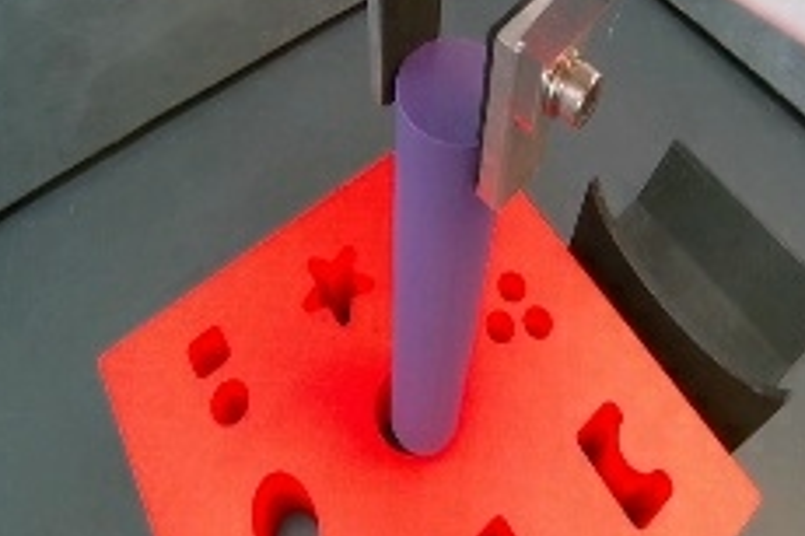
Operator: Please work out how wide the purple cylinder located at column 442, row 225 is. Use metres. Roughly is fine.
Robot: Best guess: 0.03 m.
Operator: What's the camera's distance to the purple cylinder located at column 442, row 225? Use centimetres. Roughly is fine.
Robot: 15 cm, roughly.
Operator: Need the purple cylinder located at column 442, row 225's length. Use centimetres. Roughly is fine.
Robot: Looks like 14 cm.
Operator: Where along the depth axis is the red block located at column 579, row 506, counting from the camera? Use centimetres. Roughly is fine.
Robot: Estimated at 24 cm.
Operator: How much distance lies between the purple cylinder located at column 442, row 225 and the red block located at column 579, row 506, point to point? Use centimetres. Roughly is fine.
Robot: Around 15 cm, point to point.
